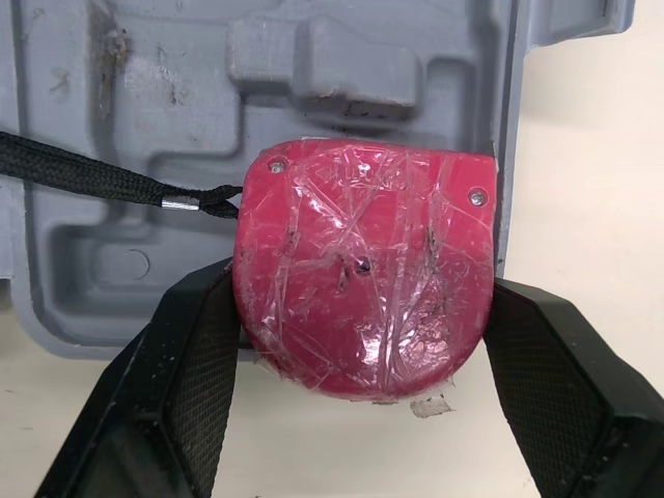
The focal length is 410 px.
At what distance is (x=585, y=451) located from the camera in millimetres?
61

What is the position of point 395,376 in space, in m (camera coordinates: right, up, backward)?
(0.013, -0.026, -0.082)

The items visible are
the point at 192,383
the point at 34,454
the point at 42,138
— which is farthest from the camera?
the point at 34,454

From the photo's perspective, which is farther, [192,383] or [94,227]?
[94,227]

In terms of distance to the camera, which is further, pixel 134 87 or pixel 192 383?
pixel 134 87

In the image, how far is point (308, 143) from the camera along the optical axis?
3.58 inches

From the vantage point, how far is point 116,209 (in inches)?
3.94

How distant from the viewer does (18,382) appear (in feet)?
0.367

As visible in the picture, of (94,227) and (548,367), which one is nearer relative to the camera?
(548,367)

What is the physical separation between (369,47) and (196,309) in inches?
2.89

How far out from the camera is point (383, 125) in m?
0.110

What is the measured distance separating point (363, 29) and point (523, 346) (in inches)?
3.30

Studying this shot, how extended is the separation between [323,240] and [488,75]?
6.4cm

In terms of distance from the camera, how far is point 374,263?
84 millimetres

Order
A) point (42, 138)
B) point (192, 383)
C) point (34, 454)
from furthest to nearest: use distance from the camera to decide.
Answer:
point (34, 454) → point (42, 138) → point (192, 383)

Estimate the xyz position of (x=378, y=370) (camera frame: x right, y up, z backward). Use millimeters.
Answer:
(9, -25, -82)

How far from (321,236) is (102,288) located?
0.205ft

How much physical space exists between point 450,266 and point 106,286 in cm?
8.7

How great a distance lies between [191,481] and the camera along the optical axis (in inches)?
2.45

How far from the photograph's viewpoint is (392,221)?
0.086 metres

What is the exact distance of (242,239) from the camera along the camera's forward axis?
0.085 meters

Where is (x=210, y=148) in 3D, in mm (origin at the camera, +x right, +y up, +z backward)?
(-32, 26, -104)

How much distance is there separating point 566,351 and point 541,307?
1.2cm
